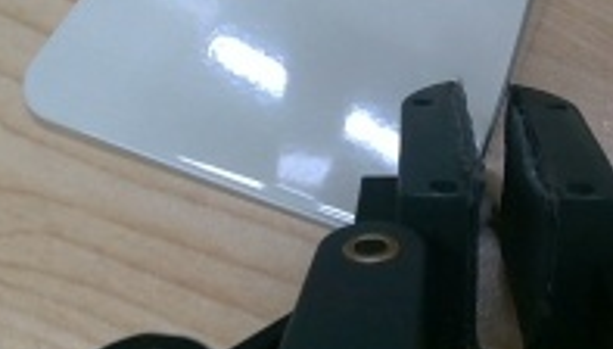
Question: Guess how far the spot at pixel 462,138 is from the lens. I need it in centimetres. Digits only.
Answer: 8.7

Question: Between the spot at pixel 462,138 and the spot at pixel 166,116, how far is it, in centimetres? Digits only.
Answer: 6.2

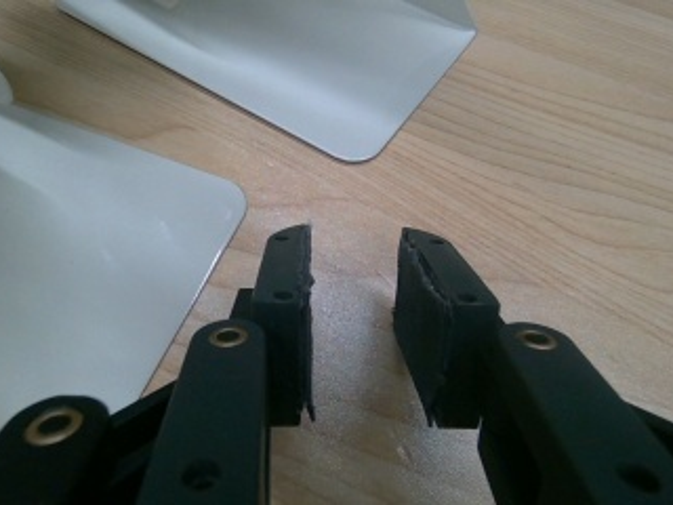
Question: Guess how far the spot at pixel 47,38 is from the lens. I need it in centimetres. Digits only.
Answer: 15.4

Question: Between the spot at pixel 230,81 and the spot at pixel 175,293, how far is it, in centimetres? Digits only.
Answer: 7.7

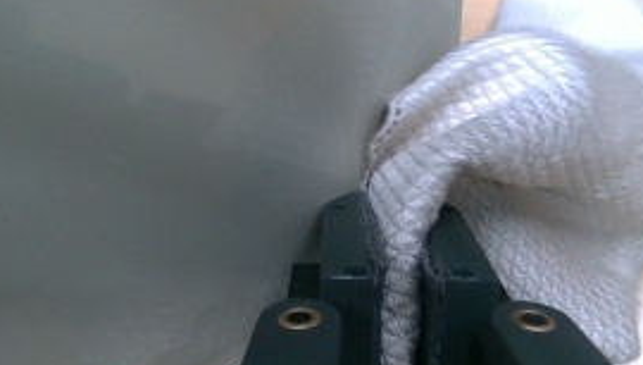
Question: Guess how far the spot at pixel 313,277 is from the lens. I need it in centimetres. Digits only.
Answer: 9.0

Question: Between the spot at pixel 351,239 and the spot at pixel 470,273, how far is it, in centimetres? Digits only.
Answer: 2.1

